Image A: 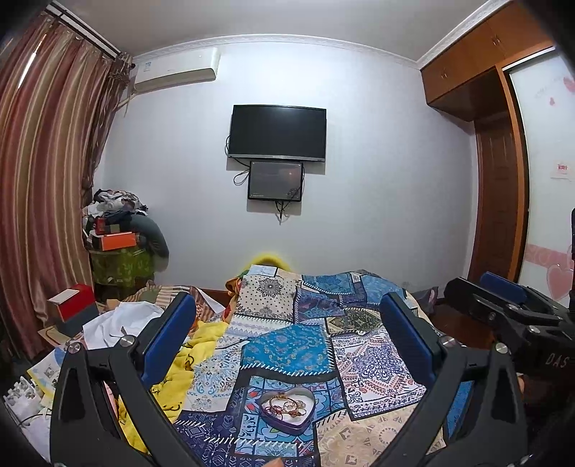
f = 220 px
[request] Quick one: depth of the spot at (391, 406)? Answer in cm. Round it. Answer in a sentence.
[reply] The spot at (391, 406) lies at roughly 26 centimeters from the camera.
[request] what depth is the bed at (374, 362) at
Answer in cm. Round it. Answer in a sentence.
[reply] From where the picture was taken, the bed at (374, 362) is about 39 centimeters away.
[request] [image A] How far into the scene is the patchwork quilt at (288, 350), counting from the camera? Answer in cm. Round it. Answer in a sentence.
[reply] Measured from the camera, the patchwork quilt at (288, 350) is 50 centimeters away.
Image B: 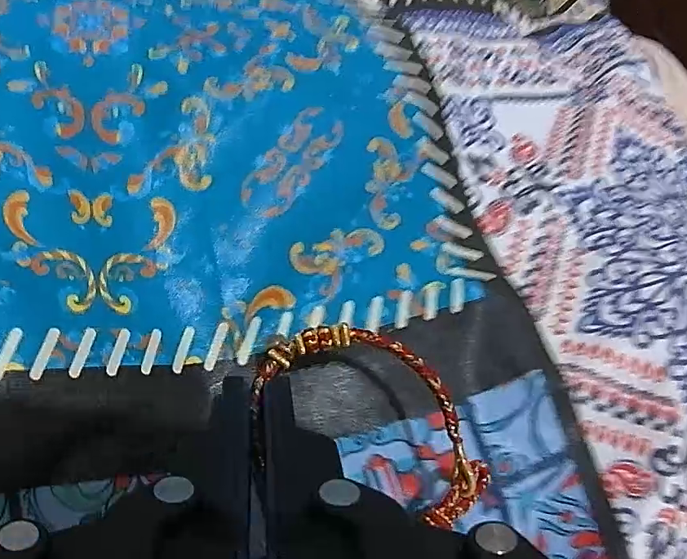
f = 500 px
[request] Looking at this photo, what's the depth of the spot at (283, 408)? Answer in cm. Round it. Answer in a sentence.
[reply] The spot at (283, 408) appears at a camera distance of 11 centimeters.
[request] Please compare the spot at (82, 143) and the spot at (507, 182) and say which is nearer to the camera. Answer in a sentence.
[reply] Comparing the spot at (82, 143) and the spot at (507, 182), the smaller distance from the camera belongs to the spot at (82, 143).
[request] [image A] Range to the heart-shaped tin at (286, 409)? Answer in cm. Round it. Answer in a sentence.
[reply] Relative to the camera, the heart-shaped tin at (286, 409) sits at a depth of 29 centimeters.
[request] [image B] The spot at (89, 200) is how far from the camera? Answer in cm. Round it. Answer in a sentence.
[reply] The camera is separated from the spot at (89, 200) by 13 centimeters.
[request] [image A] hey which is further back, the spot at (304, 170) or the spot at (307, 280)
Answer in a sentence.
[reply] Of the pair the spot at (304, 170) and the spot at (307, 280), the one farther out is the spot at (304, 170).
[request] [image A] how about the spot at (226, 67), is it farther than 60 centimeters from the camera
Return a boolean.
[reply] True
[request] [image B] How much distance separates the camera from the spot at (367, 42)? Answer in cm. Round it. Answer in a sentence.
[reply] The spot at (367, 42) appears at a camera distance of 20 centimeters.
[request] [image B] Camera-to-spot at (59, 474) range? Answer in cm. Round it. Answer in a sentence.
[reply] Measured from the camera, the spot at (59, 474) is 10 centimeters away.
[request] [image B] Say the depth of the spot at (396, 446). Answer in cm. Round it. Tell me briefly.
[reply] The depth of the spot at (396, 446) is 14 centimeters.
